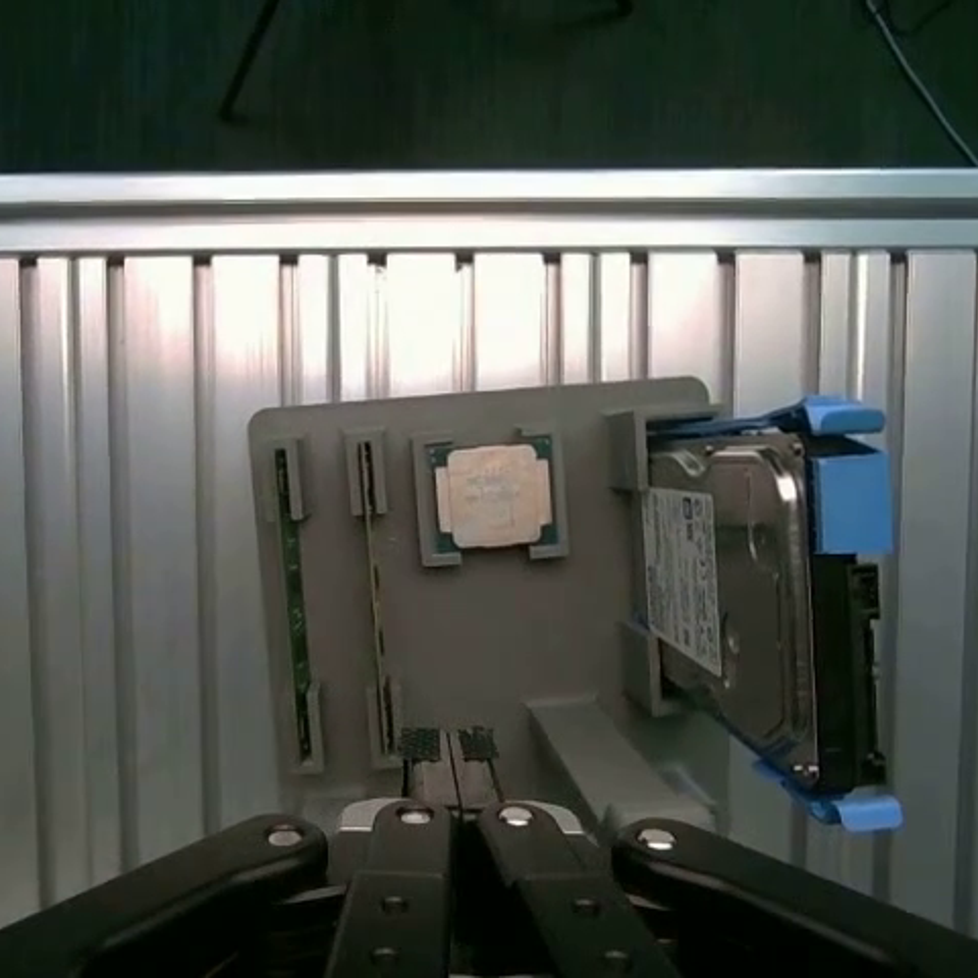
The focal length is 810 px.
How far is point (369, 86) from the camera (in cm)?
116.9
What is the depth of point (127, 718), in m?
0.37
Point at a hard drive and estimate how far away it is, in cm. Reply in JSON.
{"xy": [758, 616], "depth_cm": 23.8}
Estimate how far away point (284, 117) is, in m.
1.17
